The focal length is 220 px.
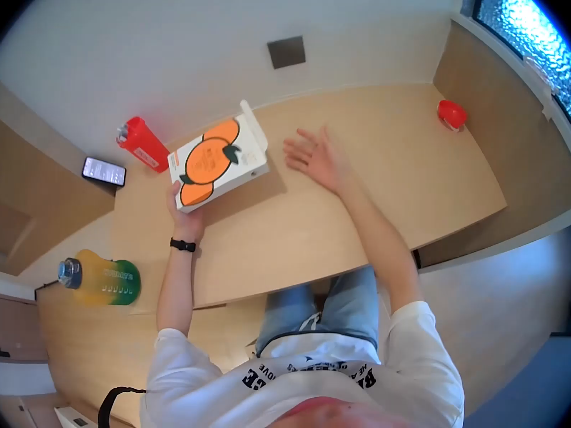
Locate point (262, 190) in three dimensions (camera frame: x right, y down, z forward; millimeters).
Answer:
(-52, -55, 501)

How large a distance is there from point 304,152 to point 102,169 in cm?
63.1

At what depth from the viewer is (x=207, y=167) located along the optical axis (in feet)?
1.338

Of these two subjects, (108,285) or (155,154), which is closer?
(108,285)

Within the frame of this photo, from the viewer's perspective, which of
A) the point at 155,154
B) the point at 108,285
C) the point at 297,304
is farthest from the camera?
the point at 297,304

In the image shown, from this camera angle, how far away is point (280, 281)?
0.437m

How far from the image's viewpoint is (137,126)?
417 mm

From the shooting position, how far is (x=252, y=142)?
1.324ft

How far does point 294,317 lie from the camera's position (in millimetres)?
579

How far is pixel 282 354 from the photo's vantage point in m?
0.489

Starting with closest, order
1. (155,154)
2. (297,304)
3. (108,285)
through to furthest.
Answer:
(108,285), (155,154), (297,304)

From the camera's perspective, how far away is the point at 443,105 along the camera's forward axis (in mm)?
478

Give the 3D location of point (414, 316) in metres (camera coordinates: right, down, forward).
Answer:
(0.197, 0.151, 0.264)

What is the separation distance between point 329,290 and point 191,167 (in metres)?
0.549

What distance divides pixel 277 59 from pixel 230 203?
37.6 centimetres

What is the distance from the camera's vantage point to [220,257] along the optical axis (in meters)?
0.466

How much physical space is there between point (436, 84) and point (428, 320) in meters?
0.764

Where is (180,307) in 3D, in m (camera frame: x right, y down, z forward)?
(-0.224, 0.197, 0.400)

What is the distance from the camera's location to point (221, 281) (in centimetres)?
44.6

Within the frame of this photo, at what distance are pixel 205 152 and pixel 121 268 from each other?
353 mm

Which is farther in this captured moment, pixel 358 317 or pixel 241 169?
pixel 358 317

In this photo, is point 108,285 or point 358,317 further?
point 358,317

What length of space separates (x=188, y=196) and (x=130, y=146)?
238 mm
